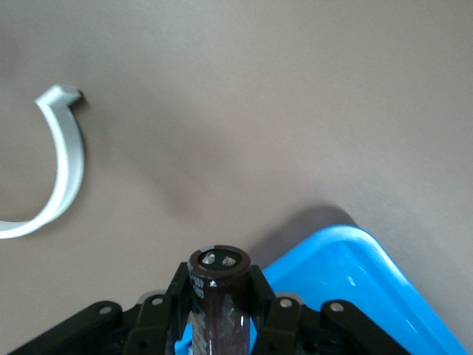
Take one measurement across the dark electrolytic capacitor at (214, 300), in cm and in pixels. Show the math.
True span ~ 2.6 cm
Edge pixels: (194, 300), (250, 300)
Span in pixels = 250 - 194 = 56 px
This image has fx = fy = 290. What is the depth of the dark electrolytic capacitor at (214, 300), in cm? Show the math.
Distance from the camera = focal length * true span / span in pixels = 290 * 2.6 / 56 = 13.5 cm
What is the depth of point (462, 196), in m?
0.256
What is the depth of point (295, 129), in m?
0.253
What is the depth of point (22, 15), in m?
0.246
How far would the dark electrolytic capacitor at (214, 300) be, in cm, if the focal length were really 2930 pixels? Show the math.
Distance from the camera = focal length * true span / span in pixels = 2930 * 2.6 / 56 = 136.0 cm
